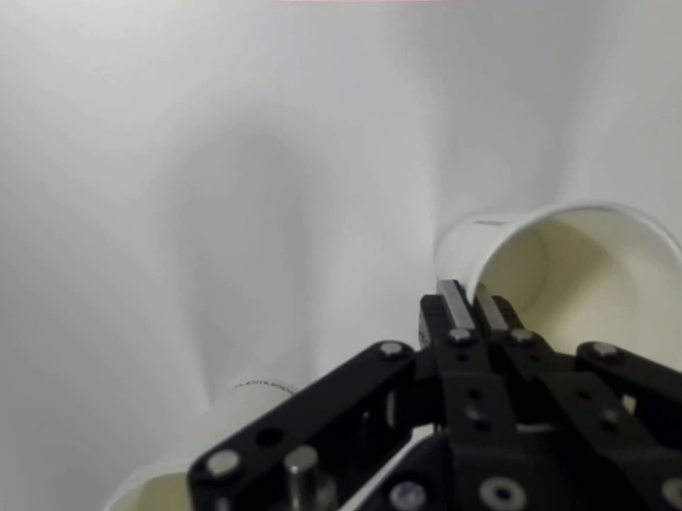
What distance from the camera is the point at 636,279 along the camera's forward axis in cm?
18.4

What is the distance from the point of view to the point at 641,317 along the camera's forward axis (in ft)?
0.602

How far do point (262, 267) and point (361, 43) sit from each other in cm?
11.7

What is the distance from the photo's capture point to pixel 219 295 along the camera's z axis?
0.268 meters

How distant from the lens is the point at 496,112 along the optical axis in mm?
241

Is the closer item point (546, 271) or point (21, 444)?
point (546, 271)

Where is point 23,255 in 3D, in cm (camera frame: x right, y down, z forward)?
(-15.8, 0.0, 27.0)

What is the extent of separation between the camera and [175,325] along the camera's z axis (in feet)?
0.893

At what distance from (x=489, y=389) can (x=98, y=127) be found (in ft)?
0.752

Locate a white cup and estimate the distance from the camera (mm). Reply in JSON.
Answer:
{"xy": [590, 277], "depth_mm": 207}

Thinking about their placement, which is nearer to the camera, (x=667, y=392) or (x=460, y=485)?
(x=460, y=485)

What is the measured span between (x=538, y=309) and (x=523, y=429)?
0.547 ft

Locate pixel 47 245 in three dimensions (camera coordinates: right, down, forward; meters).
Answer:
(-0.145, -0.005, 0.268)

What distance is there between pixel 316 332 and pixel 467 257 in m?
0.113

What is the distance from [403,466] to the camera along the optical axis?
0.090 meters

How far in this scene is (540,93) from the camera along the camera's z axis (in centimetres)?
23.8

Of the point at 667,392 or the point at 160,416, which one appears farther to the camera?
the point at 160,416

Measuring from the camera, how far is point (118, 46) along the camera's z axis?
9.73 inches
